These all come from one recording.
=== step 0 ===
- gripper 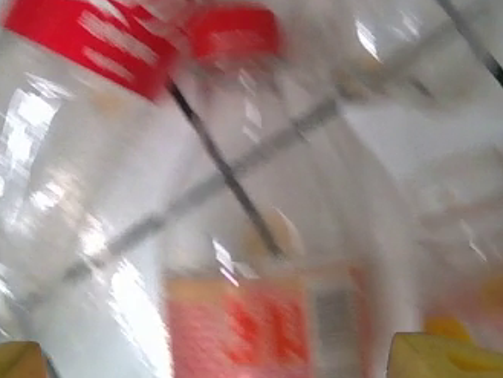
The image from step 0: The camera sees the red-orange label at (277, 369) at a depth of 6.5in.
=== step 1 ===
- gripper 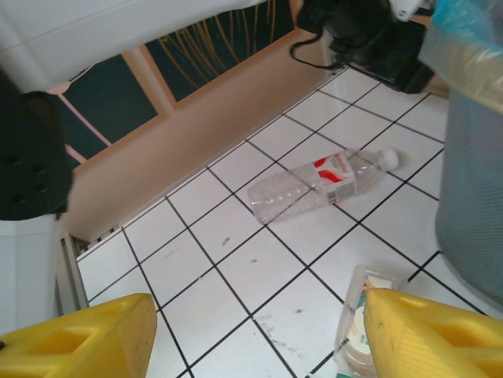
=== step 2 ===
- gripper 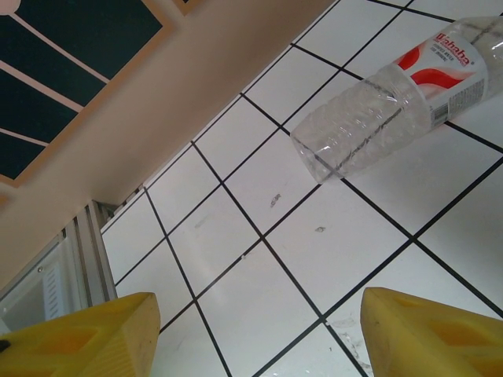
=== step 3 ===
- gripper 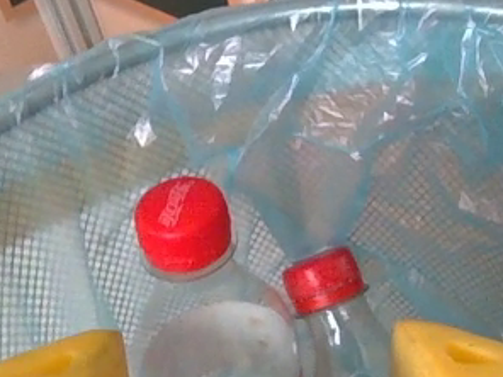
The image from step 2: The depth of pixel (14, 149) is 16.5in.
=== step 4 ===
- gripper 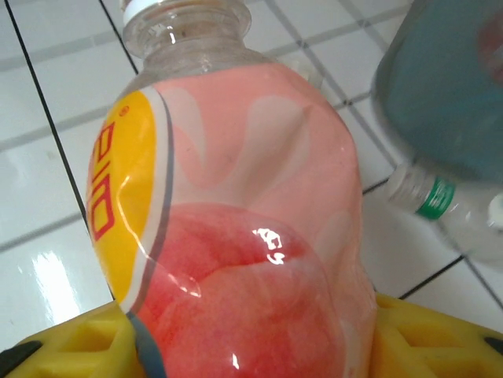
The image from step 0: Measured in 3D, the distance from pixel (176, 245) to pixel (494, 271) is 4.3in.
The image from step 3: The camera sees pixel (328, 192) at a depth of 9.8in.
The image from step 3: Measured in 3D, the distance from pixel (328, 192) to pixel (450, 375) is 6.9in.
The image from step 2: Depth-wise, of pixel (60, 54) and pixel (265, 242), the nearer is pixel (265, 242).
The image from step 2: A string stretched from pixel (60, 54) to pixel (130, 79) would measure 3.4in.
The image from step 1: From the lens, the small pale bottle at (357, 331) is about 12.0in away.
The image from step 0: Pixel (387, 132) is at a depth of 8.7in.
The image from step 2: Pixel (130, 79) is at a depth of 17.3in.
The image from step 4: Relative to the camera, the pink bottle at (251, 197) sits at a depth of 2.4in.
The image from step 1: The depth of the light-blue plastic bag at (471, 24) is 7.5in.
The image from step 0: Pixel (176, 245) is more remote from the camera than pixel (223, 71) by 1.2in.
